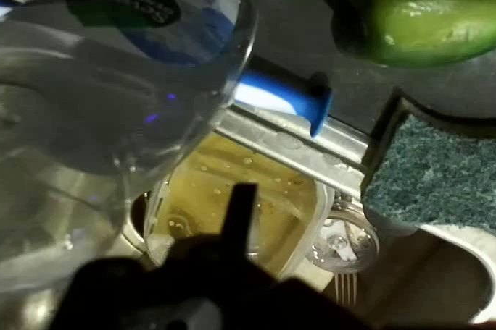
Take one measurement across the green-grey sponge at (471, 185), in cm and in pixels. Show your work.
Actual size: about 6.8 cm
Endpoints: (462, 225), (487, 119)
Apparent size = sqrt((487 - 462)^2 + (225 - 119)^2) = 109 px
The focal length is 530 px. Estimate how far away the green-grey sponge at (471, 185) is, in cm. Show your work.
Depth = focal length * actual size / apparent size = 530 * 6.8 / 109 = 33.1 cm
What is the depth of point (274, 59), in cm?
31.1
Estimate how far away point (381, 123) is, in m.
0.325
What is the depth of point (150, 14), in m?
0.193
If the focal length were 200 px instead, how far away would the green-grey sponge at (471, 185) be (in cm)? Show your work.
Depth = focal length * actual size / apparent size = 200 * 6.8 / 109 = 12.5 cm
